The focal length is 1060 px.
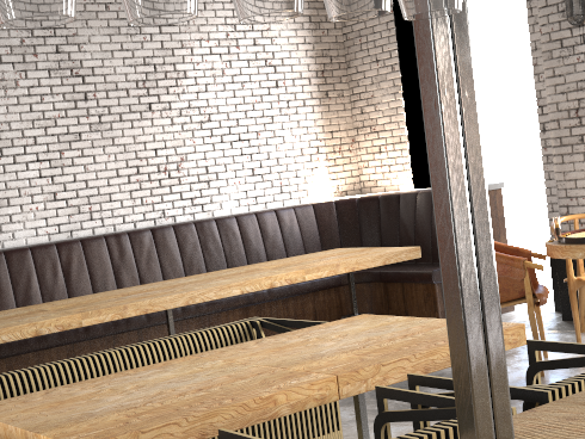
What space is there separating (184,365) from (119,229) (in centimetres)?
512

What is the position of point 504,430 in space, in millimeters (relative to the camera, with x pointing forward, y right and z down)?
(1621, 324, 323)

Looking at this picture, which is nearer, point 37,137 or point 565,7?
point 565,7

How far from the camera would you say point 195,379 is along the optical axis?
3946 mm

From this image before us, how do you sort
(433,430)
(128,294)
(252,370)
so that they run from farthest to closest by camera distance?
(128,294) > (252,370) > (433,430)

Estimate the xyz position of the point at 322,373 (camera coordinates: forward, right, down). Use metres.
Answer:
(3.78, 0.11, 0.55)

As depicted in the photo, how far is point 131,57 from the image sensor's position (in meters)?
9.40

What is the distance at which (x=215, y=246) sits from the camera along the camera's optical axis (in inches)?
364

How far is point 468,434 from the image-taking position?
160 centimetres

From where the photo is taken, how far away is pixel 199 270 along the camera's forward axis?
29.9 feet

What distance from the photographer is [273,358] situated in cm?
420

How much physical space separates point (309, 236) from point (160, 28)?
2.34 meters

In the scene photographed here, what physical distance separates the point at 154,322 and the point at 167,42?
109 inches

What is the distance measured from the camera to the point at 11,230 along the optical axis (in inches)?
341

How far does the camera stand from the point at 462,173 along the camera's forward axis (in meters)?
1.58

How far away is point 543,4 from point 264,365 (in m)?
5.33

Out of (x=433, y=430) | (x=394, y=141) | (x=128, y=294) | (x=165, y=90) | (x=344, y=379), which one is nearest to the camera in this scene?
(x=433, y=430)

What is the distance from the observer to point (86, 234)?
29.7 feet

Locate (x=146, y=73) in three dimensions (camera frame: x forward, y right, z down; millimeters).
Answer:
(9485, -1310, -1308)

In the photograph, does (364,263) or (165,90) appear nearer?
(364,263)

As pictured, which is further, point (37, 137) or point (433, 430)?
point (37, 137)

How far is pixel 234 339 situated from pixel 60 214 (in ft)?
12.7

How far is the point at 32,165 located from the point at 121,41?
1.40 metres
